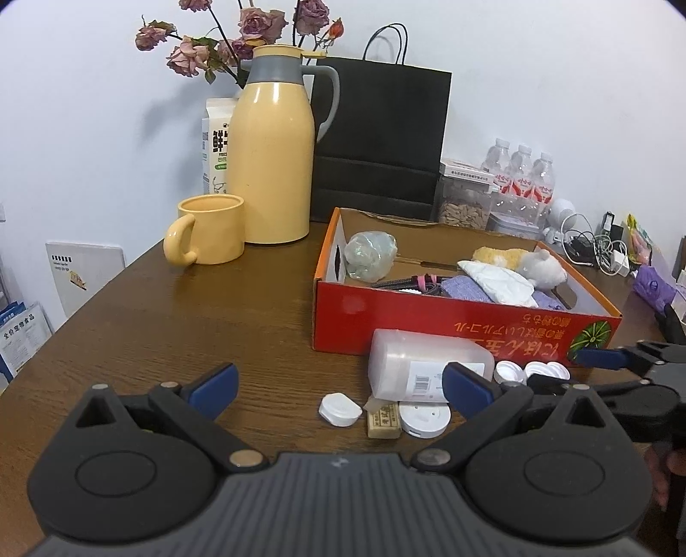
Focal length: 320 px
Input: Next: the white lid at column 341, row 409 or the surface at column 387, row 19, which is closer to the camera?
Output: white lid at column 341, row 409
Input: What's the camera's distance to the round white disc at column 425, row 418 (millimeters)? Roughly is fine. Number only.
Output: 208
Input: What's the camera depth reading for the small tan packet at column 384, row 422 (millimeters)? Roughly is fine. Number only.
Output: 202
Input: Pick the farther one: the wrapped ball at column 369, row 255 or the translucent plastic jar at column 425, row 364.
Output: wrapped ball
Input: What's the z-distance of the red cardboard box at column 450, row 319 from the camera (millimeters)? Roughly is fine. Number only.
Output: 251
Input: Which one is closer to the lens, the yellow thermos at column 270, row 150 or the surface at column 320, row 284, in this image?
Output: surface at column 320, row 284
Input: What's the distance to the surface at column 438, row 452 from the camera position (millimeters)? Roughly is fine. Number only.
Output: 61
